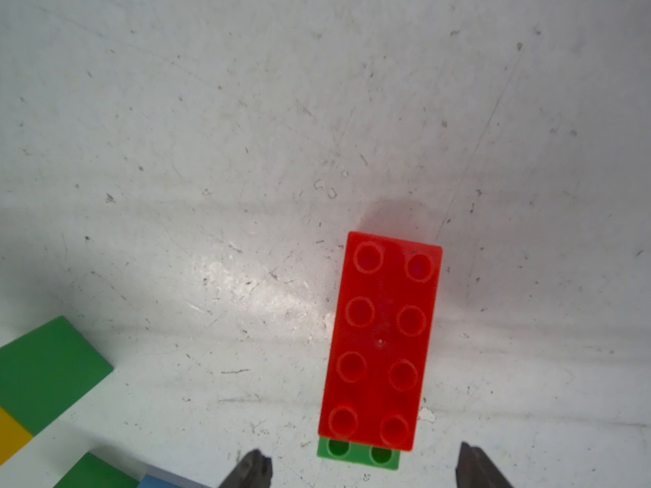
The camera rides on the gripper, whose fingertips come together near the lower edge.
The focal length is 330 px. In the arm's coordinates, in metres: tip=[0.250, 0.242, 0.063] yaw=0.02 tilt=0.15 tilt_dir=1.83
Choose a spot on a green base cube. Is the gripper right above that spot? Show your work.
Green base cube: at (351, 455)
Spot straight below the gripper: (366, 439)
Offset right in the image ≈ -0.005 m
Offset up in the image ≈ -0.013 m
Image right, in the arm's axes = (cos(yaw), sin(yaw)) = (cos(0.02), sin(0.02)) = (1.000, 0.020)
Image up, in the arm's axes = (-sin(yaw), cos(yaw)) = (-0.020, 1.000)
Move = offset right × image right + offset up × image up = -0.005 × (1.000, 0.020) + (-0.013) × (-0.020, 1.000) = (-0.005, -0.013) m
Goal = tip + move = (0.250, 0.242) + (-0.005, -0.013) = (0.245, 0.229) m
Distance to move = √((-0.005)² + (-0.013)²) = 0.014 m
Lined up (within 0.02 m)? 0.014 < 0.02, so yes
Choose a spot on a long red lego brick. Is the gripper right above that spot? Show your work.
Long red lego brick: at (383, 325)
Spot straight below the gripper: (366, 439)
Offset right in the image ≈ 0.005 m
Offset up in the image ≈ 0.034 m
Image right, in the arm's axes = (cos(yaw), sin(yaw)) = (cos(0.02), sin(0.02)) = (1.000, 0.020)
Image up, in the arm's axes = (-sin(yaw), cos(yaw)) = (-0.020, 1.000)
Move = offset right × image right + offset up × image up = 0.005 × (1.000, 0.020) + 0.034 × (-0.020, 1.000) = (0.004, 0.034) m
Goal = tip + move = (0.250, 0.242) + (0.004, 0.034) = (0.254, 0.276) m
Distance to move = √(0.004² + 0.034²) = 0.034 m
Lined up (within 0.02 m)? 0.034 ≥ 0.02, so no
